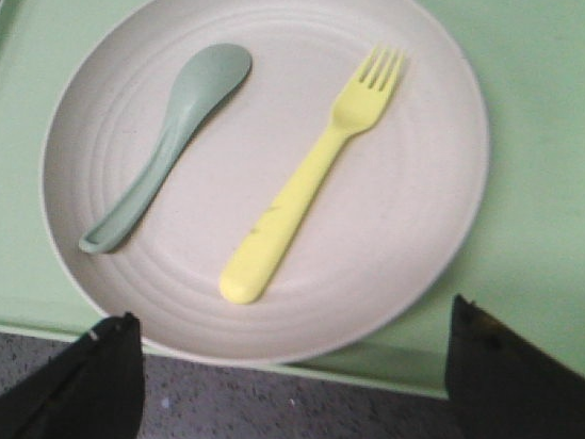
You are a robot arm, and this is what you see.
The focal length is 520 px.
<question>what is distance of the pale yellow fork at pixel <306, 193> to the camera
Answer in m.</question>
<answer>Somewhere near 0.265m.</answer>
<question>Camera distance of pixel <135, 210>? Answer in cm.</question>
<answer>It's roughly 27.6cm from the lens.</answer>
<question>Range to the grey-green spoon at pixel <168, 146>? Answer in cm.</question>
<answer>28.7cm, roughly.</answer>
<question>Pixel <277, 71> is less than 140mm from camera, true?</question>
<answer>Nope.</answer>
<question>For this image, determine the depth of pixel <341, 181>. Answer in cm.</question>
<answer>Maybe 27.4cm.</answer>
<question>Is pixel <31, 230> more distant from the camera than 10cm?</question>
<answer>Yep.</answer>
